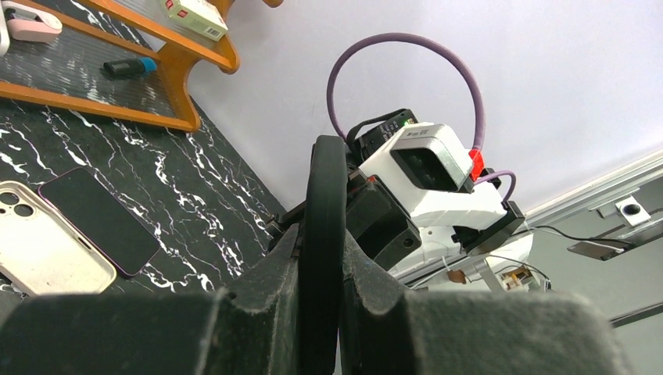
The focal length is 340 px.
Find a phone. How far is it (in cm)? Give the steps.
Location: (74, 193)
Opposite edges: (58, 177), (147, 262)
Size in the image = √((147 - 58)² + (262 - 177)²) = 123 px
Real size ≈ 14.7 cm
Depth = focal length × real size / size in the image = 340 × 14.7 / 123 = 40.6 cm
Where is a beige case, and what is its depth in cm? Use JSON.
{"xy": [51, 263], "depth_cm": 35.1}
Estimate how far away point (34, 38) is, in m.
0.454
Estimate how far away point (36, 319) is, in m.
0.033
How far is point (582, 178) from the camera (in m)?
0.733
